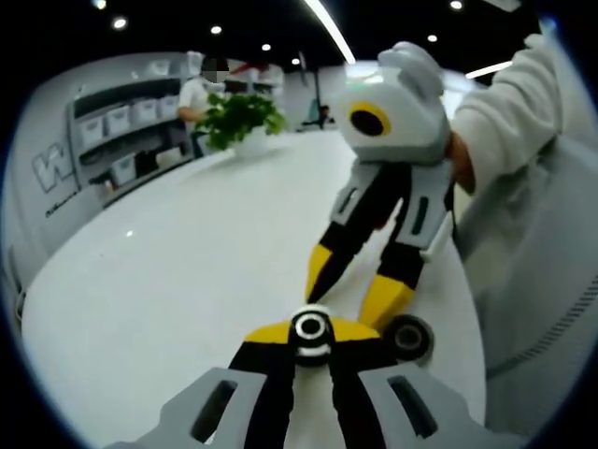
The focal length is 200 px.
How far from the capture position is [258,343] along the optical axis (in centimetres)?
8.2

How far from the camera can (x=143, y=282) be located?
18.4 cm

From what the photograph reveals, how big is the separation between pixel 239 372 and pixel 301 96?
209.87 inches

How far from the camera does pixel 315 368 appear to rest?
0.109m

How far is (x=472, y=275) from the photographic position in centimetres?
16.7

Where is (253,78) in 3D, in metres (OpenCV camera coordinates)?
(-0.916, -2.667, 2.674)

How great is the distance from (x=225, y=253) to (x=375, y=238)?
181 millimetres

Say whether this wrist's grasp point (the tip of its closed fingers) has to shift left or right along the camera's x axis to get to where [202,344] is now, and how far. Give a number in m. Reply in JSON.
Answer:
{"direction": "left", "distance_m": 0.087}

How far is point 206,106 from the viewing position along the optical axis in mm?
1172

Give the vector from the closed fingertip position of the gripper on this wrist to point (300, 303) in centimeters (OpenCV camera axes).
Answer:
(-0.8, 0.4, 4.4)

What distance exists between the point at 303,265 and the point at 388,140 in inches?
5.56

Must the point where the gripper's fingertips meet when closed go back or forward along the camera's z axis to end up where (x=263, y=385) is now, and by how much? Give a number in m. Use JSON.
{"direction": "back", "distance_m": 0.061}

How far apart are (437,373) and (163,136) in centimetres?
315.6

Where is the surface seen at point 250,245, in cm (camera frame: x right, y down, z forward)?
(-6.7, 2.0, 23.8)

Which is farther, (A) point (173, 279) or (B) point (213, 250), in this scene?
(B) point (213, 250)

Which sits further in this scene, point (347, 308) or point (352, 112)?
point (347, 308)

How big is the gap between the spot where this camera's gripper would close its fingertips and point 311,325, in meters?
0.007

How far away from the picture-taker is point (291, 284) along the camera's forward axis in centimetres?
17.9

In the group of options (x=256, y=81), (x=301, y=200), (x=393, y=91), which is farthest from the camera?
(x=256, y=81)

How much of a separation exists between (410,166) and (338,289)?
0.385 ft

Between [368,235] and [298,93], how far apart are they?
17.323 feet

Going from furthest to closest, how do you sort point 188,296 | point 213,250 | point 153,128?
point 153,128
point 213,250
point 188,296

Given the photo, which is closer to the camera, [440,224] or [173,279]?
[440,224]

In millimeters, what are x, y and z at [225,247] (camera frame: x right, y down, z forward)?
(-102, 23, 239)

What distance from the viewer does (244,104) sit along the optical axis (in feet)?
1.940

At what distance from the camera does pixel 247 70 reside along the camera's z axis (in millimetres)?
2541

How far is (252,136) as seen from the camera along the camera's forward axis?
691mm
